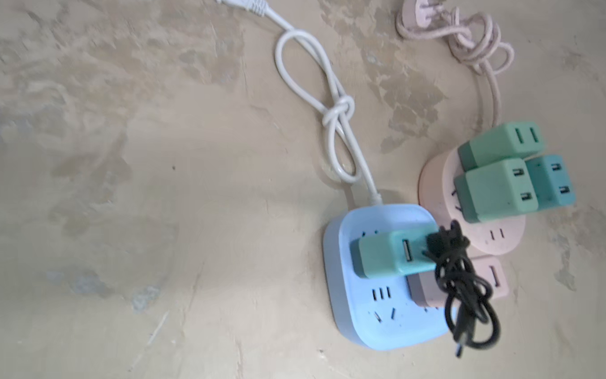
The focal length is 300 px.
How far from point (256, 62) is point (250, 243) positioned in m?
0.15

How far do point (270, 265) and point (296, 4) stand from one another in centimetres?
24.1

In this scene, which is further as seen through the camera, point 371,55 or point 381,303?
point 371,55

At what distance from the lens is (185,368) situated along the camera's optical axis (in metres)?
0.19

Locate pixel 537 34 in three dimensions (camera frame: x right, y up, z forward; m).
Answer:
(0.330, 0.205, 0.473)

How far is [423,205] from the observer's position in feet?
0.97

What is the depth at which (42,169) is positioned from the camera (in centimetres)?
18.4

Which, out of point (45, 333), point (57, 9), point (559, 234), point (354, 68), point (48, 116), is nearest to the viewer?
point (45, 333)

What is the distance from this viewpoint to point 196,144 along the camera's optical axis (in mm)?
230

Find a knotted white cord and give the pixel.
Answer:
[340,111]

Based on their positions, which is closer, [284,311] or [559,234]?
[284,311]

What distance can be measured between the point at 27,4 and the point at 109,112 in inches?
3.83

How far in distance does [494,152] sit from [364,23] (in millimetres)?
181

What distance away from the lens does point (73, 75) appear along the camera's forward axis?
0.680 feet

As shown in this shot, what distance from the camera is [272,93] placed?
269 mm

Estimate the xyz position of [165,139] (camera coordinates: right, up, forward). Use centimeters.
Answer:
(-10.6, 3.6, 22.2)

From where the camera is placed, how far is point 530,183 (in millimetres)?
253

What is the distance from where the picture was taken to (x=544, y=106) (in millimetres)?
430
